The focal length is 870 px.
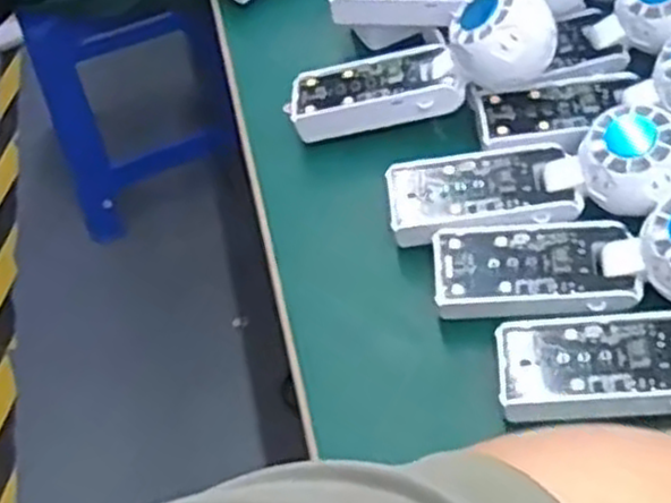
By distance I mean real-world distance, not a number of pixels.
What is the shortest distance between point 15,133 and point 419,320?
132.4 centimetres

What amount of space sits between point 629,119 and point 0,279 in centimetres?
124.4

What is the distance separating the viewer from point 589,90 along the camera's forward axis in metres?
0.53

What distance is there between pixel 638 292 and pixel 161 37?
3.756ft

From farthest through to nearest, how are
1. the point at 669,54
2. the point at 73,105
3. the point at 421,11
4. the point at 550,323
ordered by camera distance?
the point at 73,105 → the point at 421,11 → the point at 669,54 → the point at 550,323

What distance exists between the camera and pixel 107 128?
1.46 metres

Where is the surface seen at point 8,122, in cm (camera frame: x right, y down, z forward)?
(-60.3, -24.1, 163.5)

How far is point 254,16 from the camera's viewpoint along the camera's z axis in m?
0.64

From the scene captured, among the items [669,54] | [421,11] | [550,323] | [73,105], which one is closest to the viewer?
[550,323]

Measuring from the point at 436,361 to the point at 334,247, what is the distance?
99mm

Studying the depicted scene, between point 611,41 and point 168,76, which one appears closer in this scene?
point 611,41

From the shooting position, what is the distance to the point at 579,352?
431 millimetres

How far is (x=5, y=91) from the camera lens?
169.7 centimetres

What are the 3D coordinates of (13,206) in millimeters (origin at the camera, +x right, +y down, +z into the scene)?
(-569, -83, 1581)

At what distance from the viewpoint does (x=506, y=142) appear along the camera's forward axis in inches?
20.20

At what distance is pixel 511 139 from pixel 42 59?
93.5cm

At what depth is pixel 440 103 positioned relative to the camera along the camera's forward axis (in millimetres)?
536

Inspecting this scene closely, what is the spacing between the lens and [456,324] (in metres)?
0.48

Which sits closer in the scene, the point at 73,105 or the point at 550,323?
the point at 550,323

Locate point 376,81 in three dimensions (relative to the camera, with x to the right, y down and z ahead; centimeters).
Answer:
(2.7, -10.9, 54.7)

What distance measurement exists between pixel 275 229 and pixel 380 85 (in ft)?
0.37

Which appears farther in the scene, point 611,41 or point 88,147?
point 88,147

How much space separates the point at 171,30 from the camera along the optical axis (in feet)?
4.72
